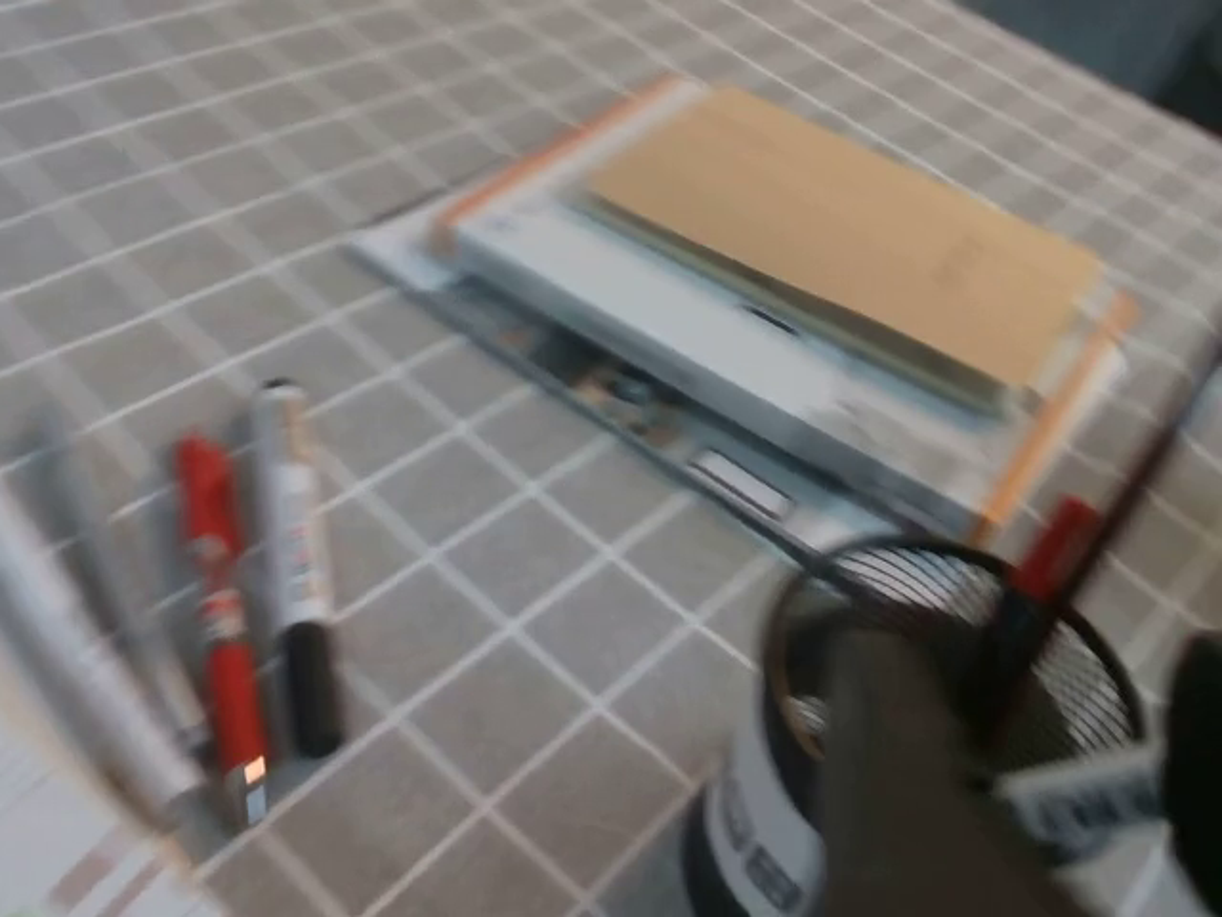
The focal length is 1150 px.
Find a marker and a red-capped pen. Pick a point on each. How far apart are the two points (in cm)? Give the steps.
Marker: pixel (287, 478), depth ≈ 37.9 cm
Red-capped pen: pixel (205, 476), depth ≈ 38.1 cm
Offset across the image ≈ 2.7 cm
Depth offset = 38.1 - 37.9 = 0.2 cm
Straight-line distance = √(offset across the image² + depth offset²) = √(2.7² + 0.2²) = 2.7 cm
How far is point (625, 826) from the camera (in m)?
0.331
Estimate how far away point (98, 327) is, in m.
0.433
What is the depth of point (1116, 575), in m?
0.433
